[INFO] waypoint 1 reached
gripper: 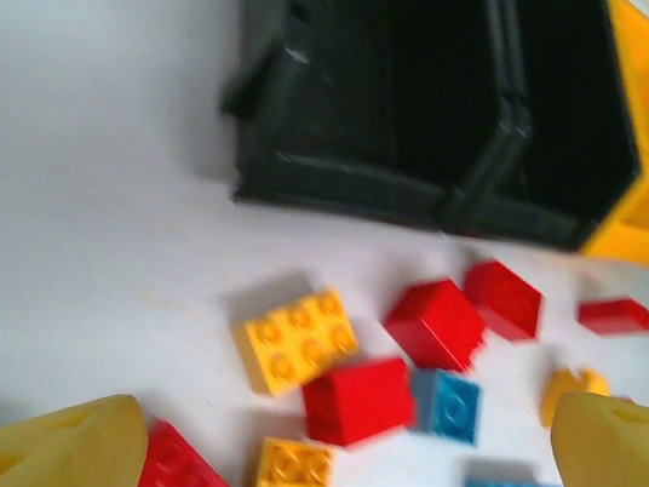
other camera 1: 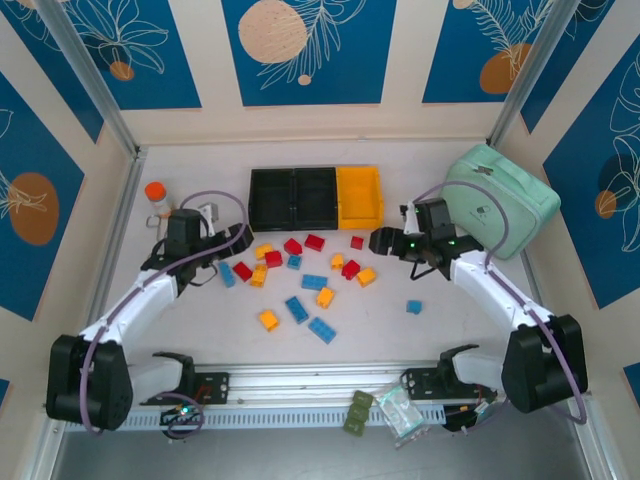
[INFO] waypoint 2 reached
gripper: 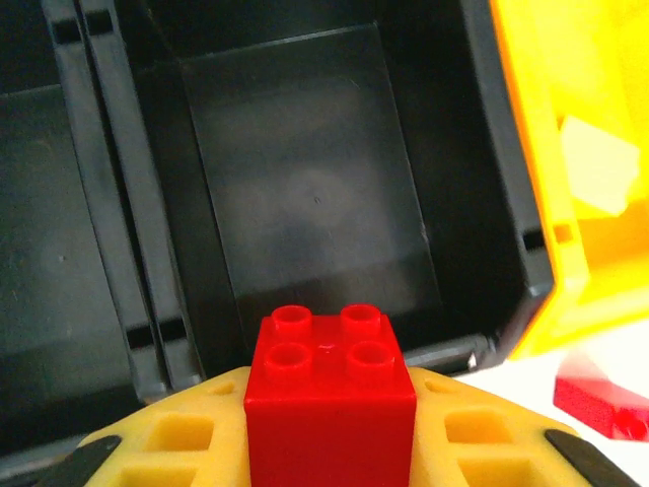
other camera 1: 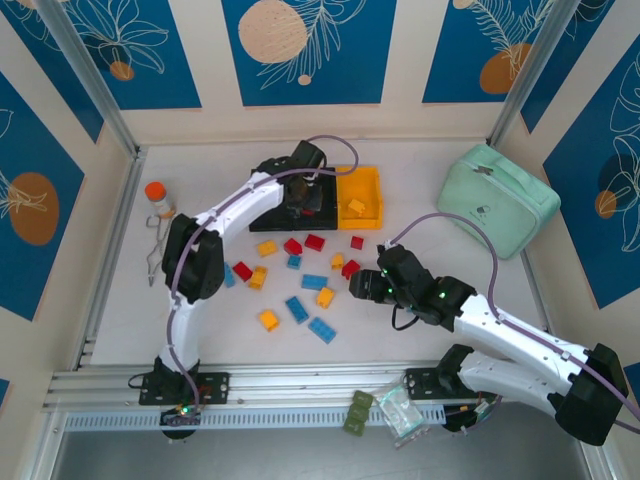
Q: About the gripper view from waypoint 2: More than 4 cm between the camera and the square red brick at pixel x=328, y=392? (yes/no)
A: Yes
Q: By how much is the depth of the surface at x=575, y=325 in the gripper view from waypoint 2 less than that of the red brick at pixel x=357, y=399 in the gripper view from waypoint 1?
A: 3.6 cm
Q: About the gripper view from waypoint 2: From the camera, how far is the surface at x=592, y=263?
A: Approx. 20.4 cm
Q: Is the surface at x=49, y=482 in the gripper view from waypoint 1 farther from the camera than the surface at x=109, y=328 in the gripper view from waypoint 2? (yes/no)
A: No
